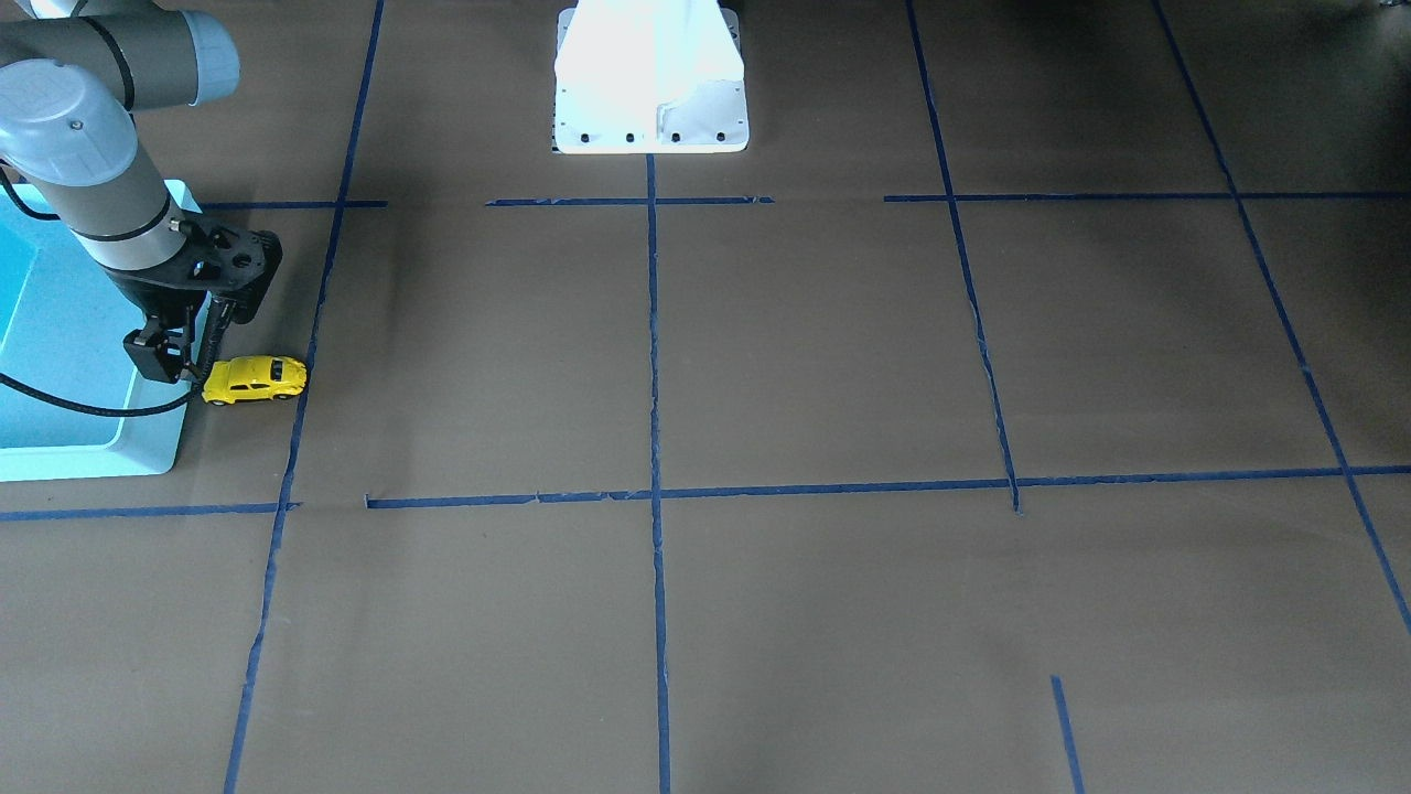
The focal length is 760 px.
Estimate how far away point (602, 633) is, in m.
0.774
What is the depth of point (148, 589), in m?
0.771
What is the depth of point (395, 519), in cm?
81.0
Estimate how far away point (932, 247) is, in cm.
98.2
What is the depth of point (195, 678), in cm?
73.7
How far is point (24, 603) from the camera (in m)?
0.756
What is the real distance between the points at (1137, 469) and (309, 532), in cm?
91.7
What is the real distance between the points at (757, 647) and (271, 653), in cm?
48.2
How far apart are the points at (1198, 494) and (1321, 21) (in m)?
0.883
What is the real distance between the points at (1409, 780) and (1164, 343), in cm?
50.0
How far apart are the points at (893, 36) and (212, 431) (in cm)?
104.8
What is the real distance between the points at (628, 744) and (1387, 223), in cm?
118.7
